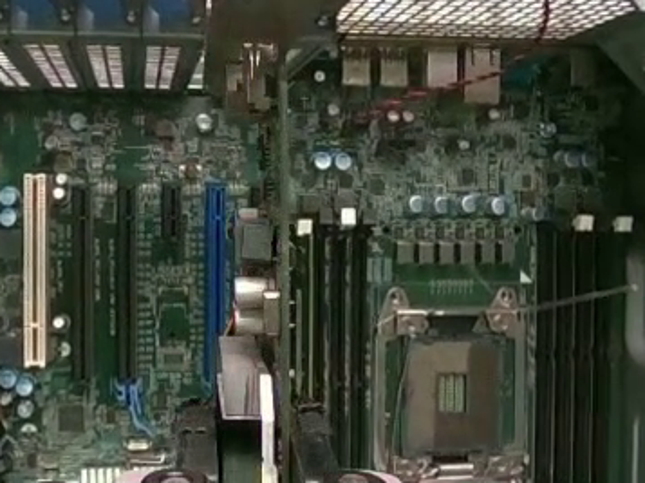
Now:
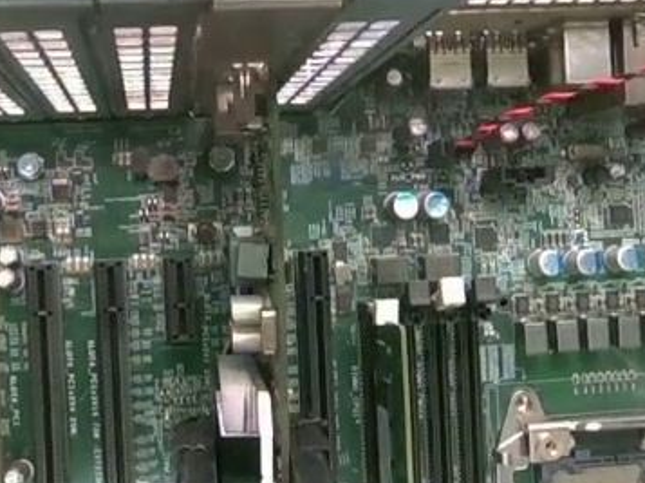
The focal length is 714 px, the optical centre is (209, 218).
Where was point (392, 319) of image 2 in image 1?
[307, 231]
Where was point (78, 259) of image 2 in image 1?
[106, 185]
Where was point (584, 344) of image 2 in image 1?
[437, 260]
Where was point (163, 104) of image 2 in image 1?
[167, 86]
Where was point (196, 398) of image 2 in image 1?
[179, 281]
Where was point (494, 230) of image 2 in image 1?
[382, 181]
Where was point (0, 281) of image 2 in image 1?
[56, 195]
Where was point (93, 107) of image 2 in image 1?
[122, 85]
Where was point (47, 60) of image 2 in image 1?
[106, 58]
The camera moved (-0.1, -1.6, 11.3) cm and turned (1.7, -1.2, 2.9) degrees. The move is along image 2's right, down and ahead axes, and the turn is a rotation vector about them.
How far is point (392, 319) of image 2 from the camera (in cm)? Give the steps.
Same point in image 1: (307, 231)
Lens distortion: small
Without the rotation = (307, 231) rotated by (-1.7, 1.2, -2.9) degrees = (323, 247)
Shift in y = 247 − 319 = -72 px
Pixels from centre = 247 − 218 = 29 px
Depth = (focal length × move down − pixels from centre × move ahead) ÷ shift = (714 × (-1.6) − 29 × 11.3) ÷ (-72) = (-1142.4 − 327.7) ÷ (-72) = -1470.1 ÷ (-72) = 20.4 cm
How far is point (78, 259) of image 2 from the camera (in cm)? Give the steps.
Same point in image 1: (106, 185)
Lens distortion: small
Without the rotation = (106, 185) rotated by (-1.7, 1.2, -2.9) degrees = (120, 211)
Shift in y = 211 − 259 = -48 px
Pixels from centre = 211 − 218 = -7 px
Depth = (focal length × move down − pixels from centre × move ahead) ÷ shift = (714 × (-1.6) − (-7) × 11.3) ÷ (-48) = (-1142.4 − (-79.1)) ÷ (-48) = -1063.3 ÷ (-48) = 22.2 cm
